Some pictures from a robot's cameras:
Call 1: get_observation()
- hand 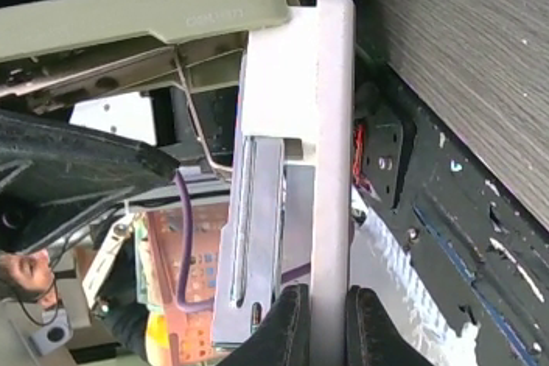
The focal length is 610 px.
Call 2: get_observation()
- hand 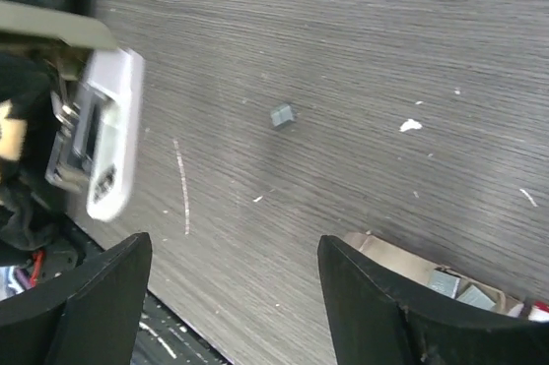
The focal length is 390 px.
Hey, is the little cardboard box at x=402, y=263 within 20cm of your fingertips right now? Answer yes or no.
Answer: Yes.
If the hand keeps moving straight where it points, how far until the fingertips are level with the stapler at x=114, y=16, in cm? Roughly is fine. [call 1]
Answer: 6cm.
